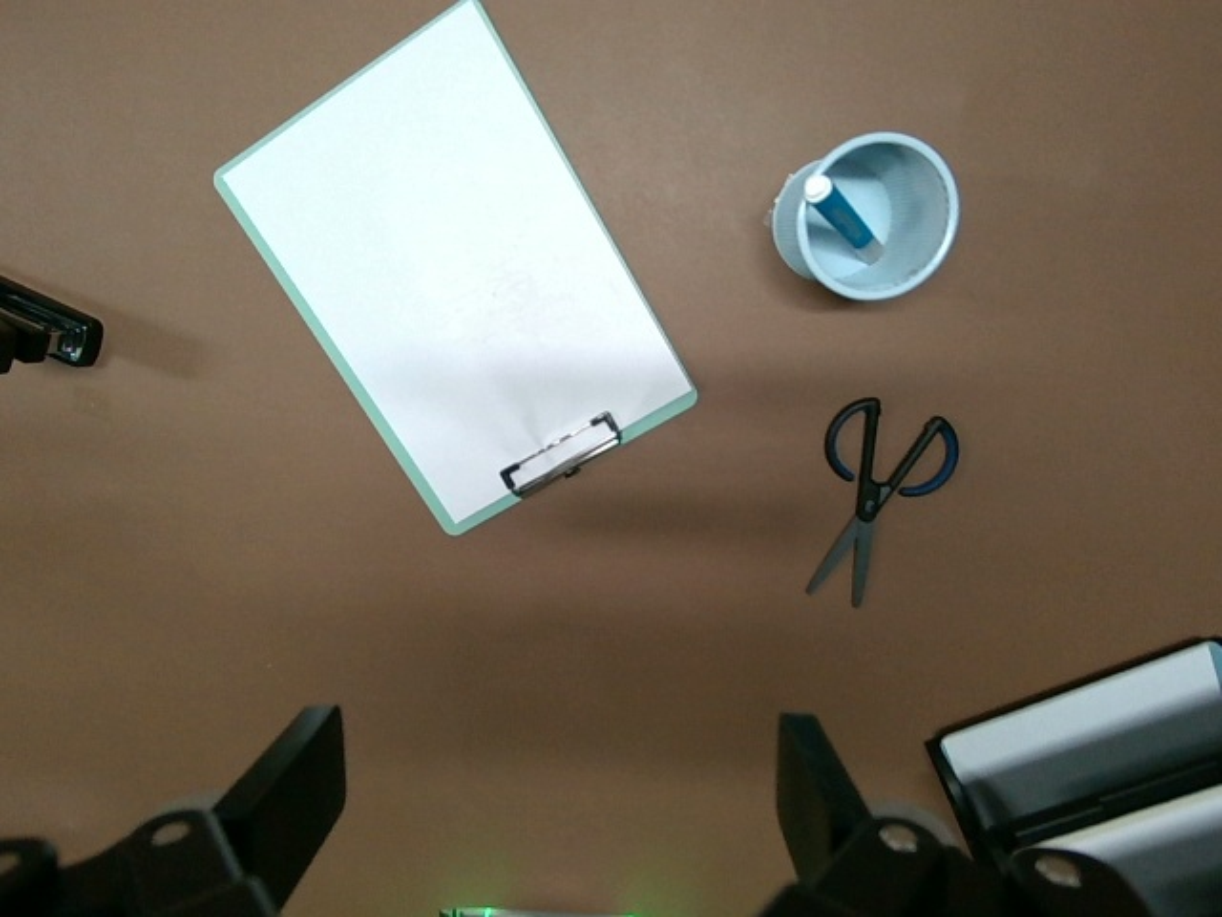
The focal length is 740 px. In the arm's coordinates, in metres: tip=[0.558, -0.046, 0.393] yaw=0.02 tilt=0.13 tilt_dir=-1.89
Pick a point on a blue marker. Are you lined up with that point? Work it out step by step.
Blue marker: pixel (841, 213)
Spot straight below the gripper: (619, 415)
Error right in the picture ≈ 0.135 m
Error up in the picture ≈ 0.135 m
Picture right, in the arm's axes = (cos(yaw), sin(yaw)) = (cos(0.02), sin(0.02)) = (1.000, 0.020)
Picture up, in the arm's axes = (-sin(yaw), cos(yaw)) = (-0.020, 1.000)
Move = error right × picture right + error up × picture up = 0.135 × (1.000, 0.020) + 0.135 × (-0.020, 1.000) = (0.132, 0.138) m
Target = tip + move = (0.558, -0.046) + (0.132, 0.138) = (0.690, 0.092) m
Length of the move = √(0.132² + 0.138²) = 0.191 m
Lined up (within 0.02 m)? 0.191 ≥ 0.02, so no
